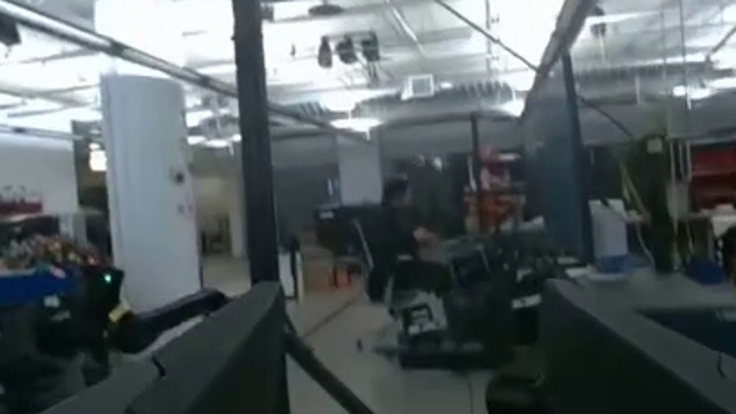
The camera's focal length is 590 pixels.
sensor-to-spot at x=528, y=9 distance: 14.6 feet
closest to lens, the spot at x=147, y=273 or the spot at x=537, y=378: The spot at x=537, y=378
the spot at x=706, y=178 z-depth: 13.9 feet
range to the spot at x=733, y=76: 14.3 feet
sensor-to-spot at x=373, y=145 distance: 15.5 feet
